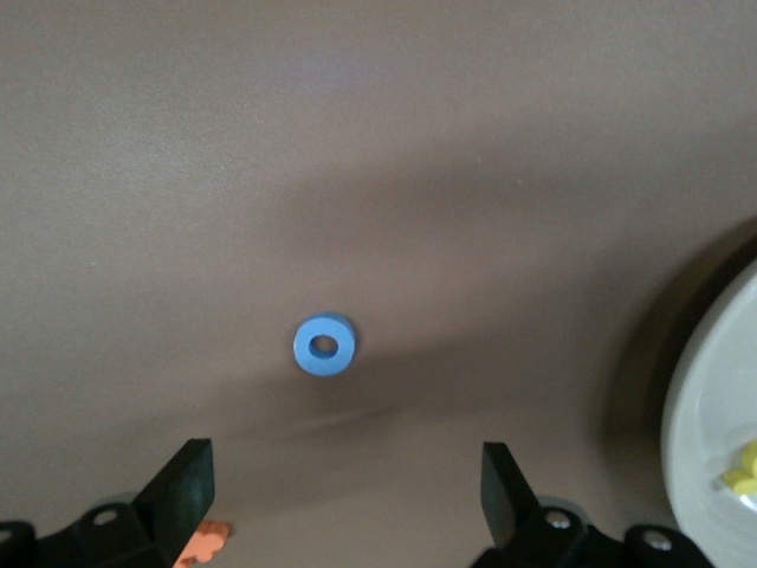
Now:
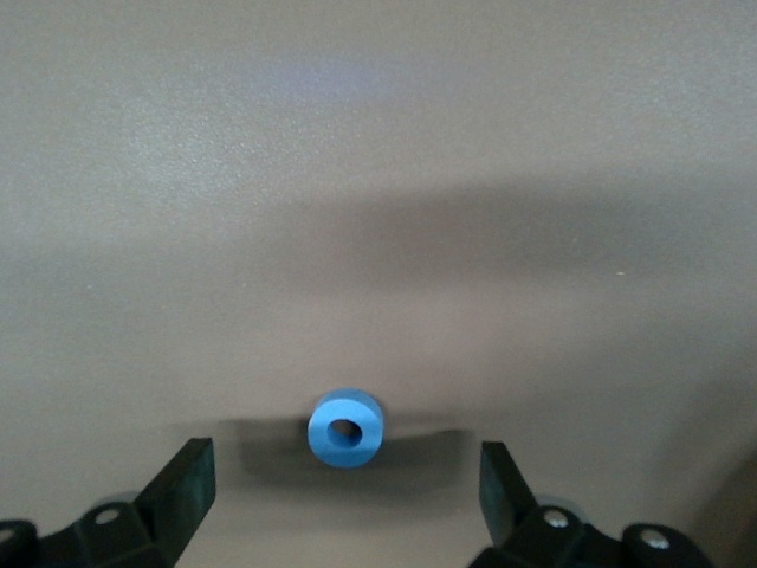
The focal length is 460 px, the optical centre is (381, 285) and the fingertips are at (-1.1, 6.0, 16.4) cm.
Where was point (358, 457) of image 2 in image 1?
[334, 366]
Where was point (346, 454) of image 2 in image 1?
[323, 363]
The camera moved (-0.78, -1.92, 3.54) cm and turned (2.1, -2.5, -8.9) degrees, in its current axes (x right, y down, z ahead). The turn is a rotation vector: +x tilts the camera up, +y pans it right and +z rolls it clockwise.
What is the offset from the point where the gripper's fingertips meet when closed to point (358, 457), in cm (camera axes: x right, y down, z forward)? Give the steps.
Match in image 1: (334, 366)
Lens distortion: small
Without the rotation = (334, 366) rotated by (-2.1, 2.5, 8.9) degrees = (341, 376)
Shift in y = 376 - 457 = -81 px
Pixels from centre = 376 - 285 = 91 px
Depth = (focal length * move down - pixels from centre * move ahead) / shift = (460 * (-1.92) - 91 * 3.54) / (-81) = (-883.2 - 322.14) / (-81) = -1205.34 / (-81) = 14.9 cm
Right of the camera = (x - centre x) * depth / focal length = (358 - 381) * 14.9 / 460 = -0.7 cm
Down from the camera = (y - centre y) * depth / focal length = (457 - 285) * 14.9 / 460 = 5.6 cm
Offset = (right, down, depth) - fingertips = (-0.7, 5.6, 14.9) - (-1.1, 6.0, 16.4) = (0.4, -0.4, -1.5) cm
Between the fingers? yes
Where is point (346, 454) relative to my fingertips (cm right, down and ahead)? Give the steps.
Match in image 1: (323, 363)
Lens distortion: small
Without the rotation = (323, 363) rotated by (-2.1, 2.5, 8.9) degrees = (330, 372)
Shift in y = 372 - 454 = -82 px
Pixels from centre = 372 - 285 = 87 px
Depth = (focal length * move down - pixels from centre * move ahead) / shift = (460 * (-1.92) - 87 * 3.54) / (-82) = (-883.2 - 307.98) / (-82) = -1191.18 / (-82) = 14.5 cm
Right of the camera = (x - centre x) * depth / focal length = (346 - 381) * 14.5 / 460 = -1.1 cm
Down from the camera = (y - centre y) * depth / focal length = (454 - 285) * 14.5 / 460 = 5.3 cm
Offset = (right, down, depth) - fingertips = (-1.1, 5.3, 14.5) - (-1.1, 6.0, 16.4) = (0.0, -0.7, -1.9) cm
Between the fingers? yes
